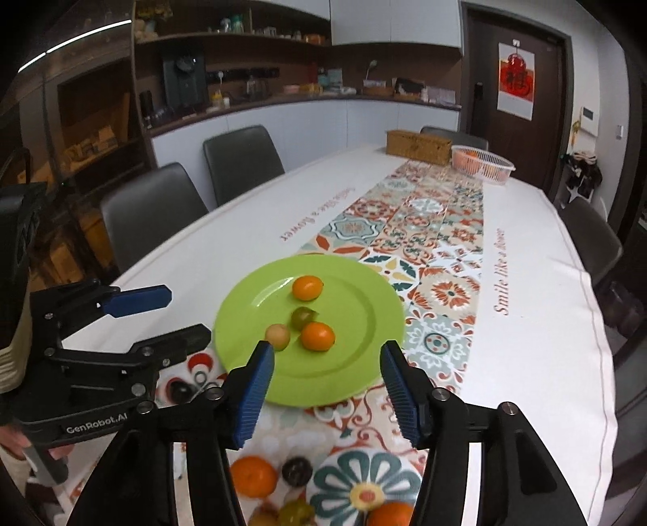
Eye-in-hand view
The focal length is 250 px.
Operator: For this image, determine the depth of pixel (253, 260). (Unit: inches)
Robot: 15.6
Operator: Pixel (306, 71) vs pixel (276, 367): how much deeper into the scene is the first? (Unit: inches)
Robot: 55.4
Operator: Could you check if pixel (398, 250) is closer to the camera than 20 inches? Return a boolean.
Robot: True
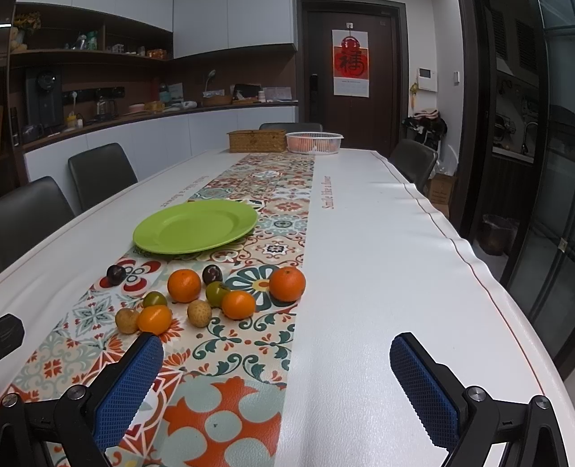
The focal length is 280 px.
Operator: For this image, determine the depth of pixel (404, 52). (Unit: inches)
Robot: 74.7
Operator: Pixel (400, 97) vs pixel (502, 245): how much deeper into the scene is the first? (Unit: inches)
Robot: 17.4
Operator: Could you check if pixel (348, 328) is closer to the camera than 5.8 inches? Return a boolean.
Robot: False
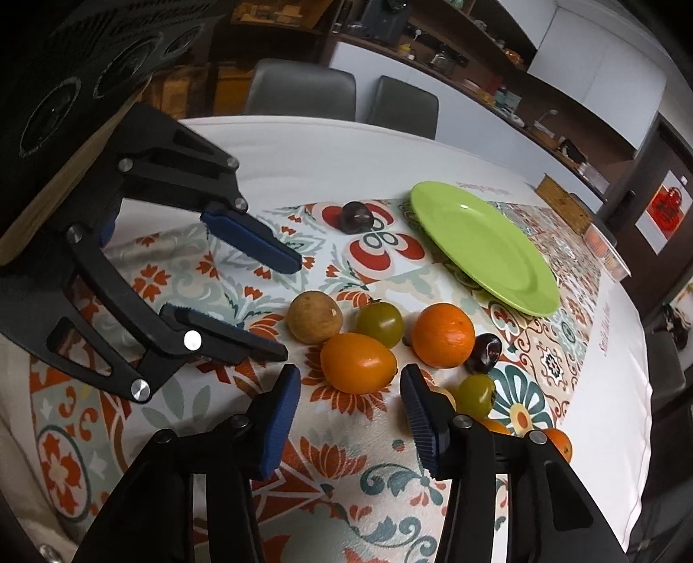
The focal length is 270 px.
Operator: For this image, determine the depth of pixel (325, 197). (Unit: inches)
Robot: 9.7
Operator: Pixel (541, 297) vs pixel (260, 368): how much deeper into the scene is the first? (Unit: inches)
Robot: 4.4
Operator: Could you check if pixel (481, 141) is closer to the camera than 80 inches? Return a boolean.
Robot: True
